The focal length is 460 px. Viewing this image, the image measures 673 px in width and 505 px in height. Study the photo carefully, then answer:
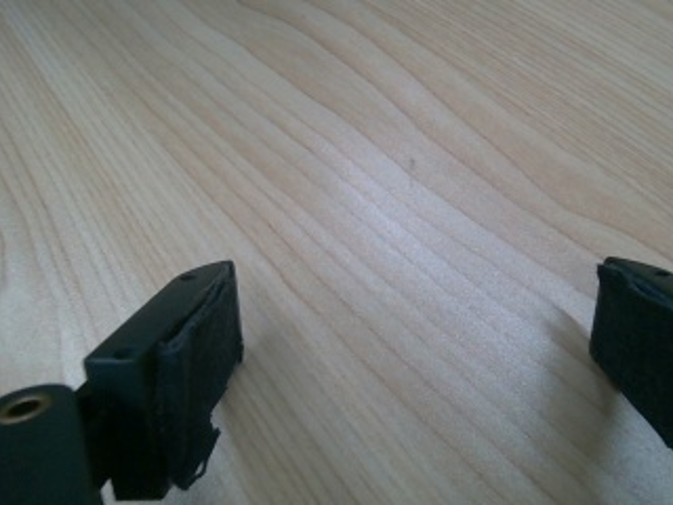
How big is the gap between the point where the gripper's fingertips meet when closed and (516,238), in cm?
3.0

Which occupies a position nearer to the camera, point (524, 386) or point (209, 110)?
point (524, 386)

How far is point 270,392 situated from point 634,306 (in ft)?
0.241

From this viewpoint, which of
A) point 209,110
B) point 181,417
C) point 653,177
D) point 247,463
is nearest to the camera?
point 181,417

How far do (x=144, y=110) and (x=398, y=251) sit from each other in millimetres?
91

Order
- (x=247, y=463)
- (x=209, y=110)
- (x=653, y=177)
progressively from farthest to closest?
1. (x=209, y=110)
2. (x=653, y=177)
3. (x=247, y=463)

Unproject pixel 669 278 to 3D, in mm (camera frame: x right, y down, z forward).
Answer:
(57, 5, 74)

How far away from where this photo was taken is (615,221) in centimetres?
11.5

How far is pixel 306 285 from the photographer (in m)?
0.113

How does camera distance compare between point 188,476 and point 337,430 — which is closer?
point 188,476

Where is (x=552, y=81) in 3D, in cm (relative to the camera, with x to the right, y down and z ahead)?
(6.9, -5.5, 14.1)

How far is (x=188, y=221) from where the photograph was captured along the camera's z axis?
12.4 centimetres

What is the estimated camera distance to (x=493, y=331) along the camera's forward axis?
0.103 meters

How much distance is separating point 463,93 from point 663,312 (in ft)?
0.312

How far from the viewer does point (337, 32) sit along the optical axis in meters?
0.158

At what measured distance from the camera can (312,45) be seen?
155 millimetres

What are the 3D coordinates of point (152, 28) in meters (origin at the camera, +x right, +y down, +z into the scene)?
(-0.063, -0.078, 0.164)

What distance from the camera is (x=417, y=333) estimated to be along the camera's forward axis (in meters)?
0.105

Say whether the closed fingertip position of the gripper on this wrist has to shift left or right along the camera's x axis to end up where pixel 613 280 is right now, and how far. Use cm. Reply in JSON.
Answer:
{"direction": "right", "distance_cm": 3.2}

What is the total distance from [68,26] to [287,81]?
0.276ft

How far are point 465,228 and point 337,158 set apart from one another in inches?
1.63

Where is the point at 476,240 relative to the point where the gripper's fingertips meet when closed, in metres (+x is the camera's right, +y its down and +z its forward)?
(0.017, -0.009, 0.004)

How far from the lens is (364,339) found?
10.5 cm

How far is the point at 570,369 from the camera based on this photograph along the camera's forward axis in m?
0.098

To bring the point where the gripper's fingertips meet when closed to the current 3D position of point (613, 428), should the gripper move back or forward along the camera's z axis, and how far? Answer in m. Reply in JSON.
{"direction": "back", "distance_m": 0.020}

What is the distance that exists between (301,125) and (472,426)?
3.73 inches

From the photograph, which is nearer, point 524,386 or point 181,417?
point 181,417
